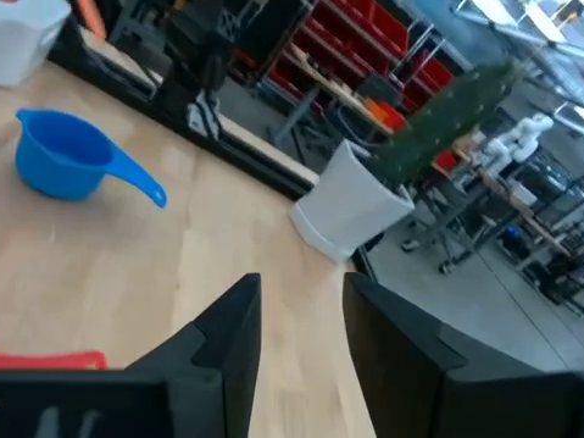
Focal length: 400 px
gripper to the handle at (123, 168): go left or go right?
Left, as far as I can tell.

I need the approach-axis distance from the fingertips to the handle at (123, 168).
25.7 centimetres or so.

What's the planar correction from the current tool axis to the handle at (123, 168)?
Shift 13.9 centimetres to the left and 2.6 centimetres down.

